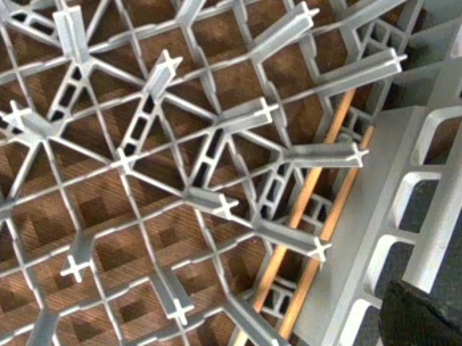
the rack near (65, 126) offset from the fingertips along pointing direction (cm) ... 18.5
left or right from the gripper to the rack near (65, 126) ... left
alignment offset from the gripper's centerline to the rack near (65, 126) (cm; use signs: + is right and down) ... (-6.7, 3.3)
